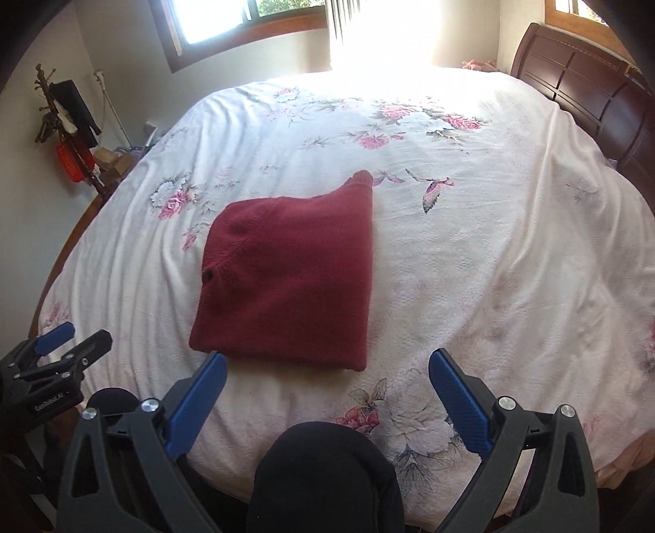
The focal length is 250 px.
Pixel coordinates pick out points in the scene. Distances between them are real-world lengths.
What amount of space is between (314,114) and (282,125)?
13.0cm

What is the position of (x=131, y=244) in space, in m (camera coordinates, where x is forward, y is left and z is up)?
(0.511, 0.523, 0.094)

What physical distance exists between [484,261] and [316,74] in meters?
1.440

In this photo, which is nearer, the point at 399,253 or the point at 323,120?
the point at 399,253

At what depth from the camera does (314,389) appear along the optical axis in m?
0.296

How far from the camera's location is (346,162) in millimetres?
575

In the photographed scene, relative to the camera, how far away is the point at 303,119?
770mm

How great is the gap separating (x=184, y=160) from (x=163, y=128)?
69.83 inches

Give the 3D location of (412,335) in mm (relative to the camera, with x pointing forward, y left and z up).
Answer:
(313, -111, -73)

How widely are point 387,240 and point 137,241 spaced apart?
606mm

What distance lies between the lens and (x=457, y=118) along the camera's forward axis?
2.112 feet

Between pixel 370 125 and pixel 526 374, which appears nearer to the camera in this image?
pixel 526 374

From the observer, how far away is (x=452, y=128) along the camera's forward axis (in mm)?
604

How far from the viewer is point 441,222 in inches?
16.02

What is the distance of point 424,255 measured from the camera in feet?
1.230

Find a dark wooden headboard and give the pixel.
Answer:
[581,90]

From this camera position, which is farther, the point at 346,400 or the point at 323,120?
the point at 323,120

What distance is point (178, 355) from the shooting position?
0.359 m
